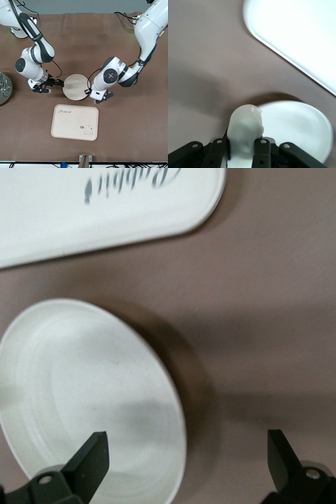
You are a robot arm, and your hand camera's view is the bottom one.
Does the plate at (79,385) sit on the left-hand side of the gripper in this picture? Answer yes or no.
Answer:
yes
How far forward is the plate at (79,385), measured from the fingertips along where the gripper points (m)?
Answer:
0.086 meters
